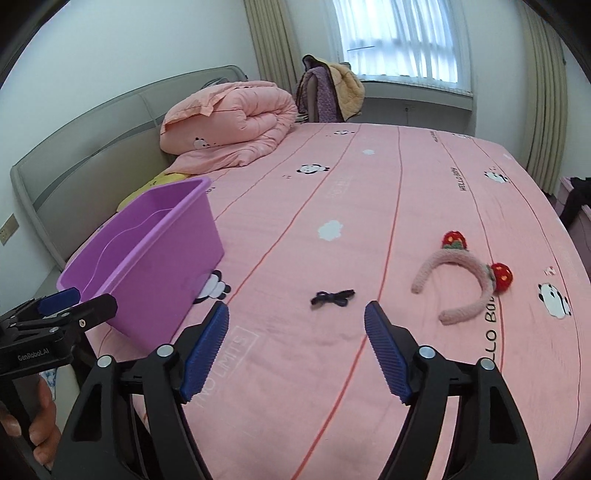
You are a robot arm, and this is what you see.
Operator: How far from the camera would you say the spot at pixel (305, 182) is? In cm, please. Format: JSON
Robot: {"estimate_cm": 74.6}
Operator: How far apart, point to point, are the spot at pixel (231, 366) and the spot at pixel (305, 182)? In cm, please. Format: JSON
Robot: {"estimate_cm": 61.2}
Operator: Am I right that the spot at pixel (294, 422) is closer to the camera than the spot at pixel (470, 287), or not? Format: JSON
Robot: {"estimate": true}
Operator: Depth estimate for the spot at pixel (226, 160), please. In cm, please. Format: JSON
Robot: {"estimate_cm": 101.2}
Operator: depth from camera for the spot at pixel (209, 265)
In cm, please. Format: JSON
Robot: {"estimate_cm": 47.5}
Operator: Along the viewing direction, how far away is the spot at pixel (349, 167)? In cm, please. Format: JSON
Robot: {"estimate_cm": 79.7}
